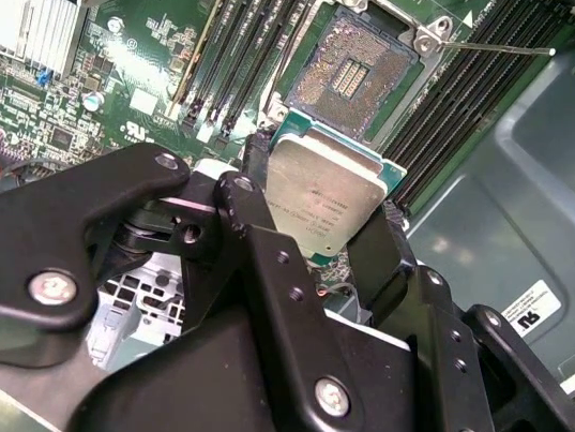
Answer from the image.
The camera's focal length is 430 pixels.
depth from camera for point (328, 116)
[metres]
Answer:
The depth is 0.241 m.
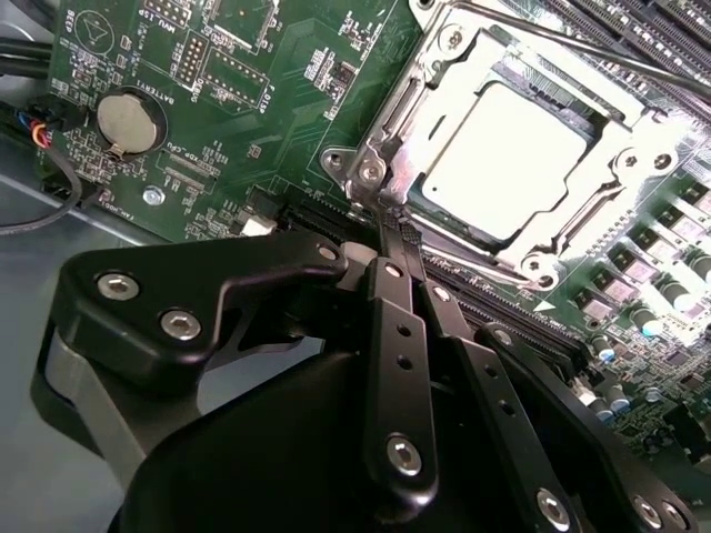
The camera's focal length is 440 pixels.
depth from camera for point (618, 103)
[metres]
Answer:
The depth is 0.135 m.
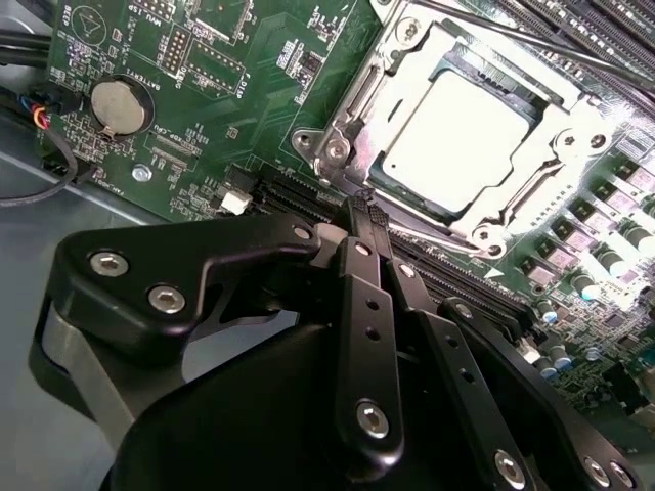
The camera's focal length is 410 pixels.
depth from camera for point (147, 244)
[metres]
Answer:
The depth is 0.082 m.
